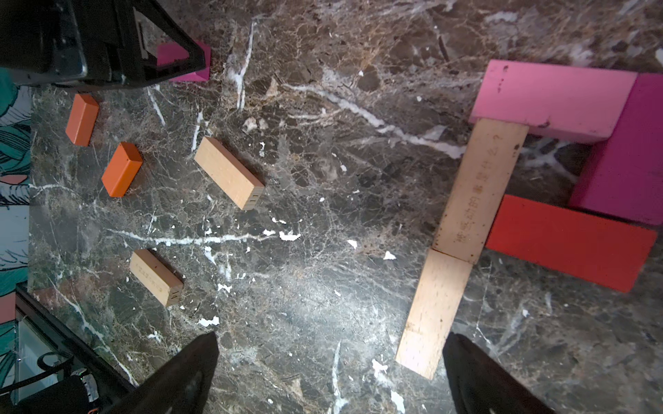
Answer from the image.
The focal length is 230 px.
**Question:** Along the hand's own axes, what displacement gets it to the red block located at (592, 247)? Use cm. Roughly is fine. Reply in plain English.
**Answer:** In the end effector's frame, the offset from the fingertips to the red block located at (592, 247) is 13 centimeters right, 2 centimeters up and 3 centimeters forward.

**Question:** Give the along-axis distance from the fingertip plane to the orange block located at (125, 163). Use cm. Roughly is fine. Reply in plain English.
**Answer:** The approach depth from the fingertips to the orange block located at (125, 163) is about 20 centimeters.

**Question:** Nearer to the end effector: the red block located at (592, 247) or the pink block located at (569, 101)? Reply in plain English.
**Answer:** Between the pink block located at (569, 101) and the red block located at (592, 247), the end effector is closest to the red block.

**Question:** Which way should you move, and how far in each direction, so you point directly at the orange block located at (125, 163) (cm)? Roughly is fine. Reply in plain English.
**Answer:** The horizontal and vertical correction to target the orange block located at (125, 163) is 24 centimeters left and 2 centimeters up.

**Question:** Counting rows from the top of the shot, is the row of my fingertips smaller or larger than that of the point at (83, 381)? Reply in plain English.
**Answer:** The row number is smaller for the fingertips.

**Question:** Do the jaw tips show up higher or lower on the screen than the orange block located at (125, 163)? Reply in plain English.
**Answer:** In the image, the jaw tips appear lower than the orange block located at (125, 163).

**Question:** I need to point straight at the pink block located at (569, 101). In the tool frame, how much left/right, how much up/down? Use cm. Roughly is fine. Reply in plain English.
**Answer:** The in-plane displacement from the gripper axis to the pink block located at (569, 101) amounts to 12 centimeters right and 8 centimeters up.

